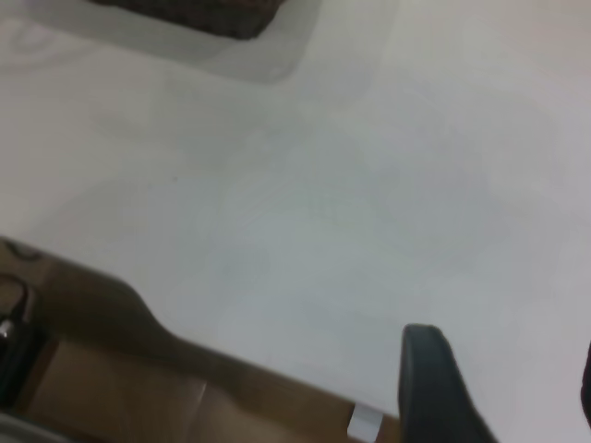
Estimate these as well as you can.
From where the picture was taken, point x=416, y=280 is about 42.5 cm away.
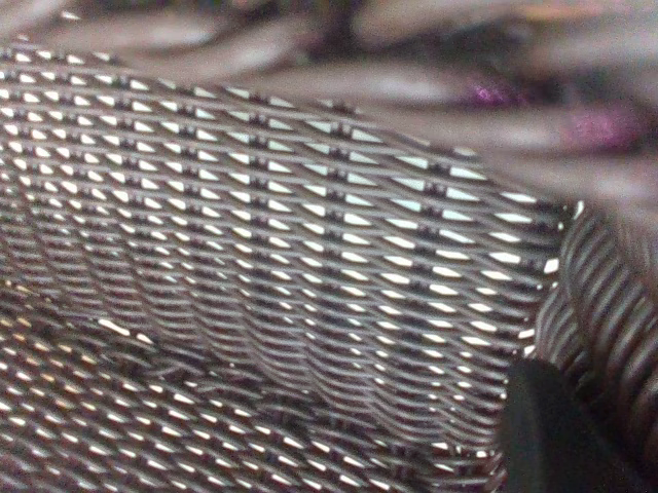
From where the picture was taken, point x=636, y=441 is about 11.2 cm away.
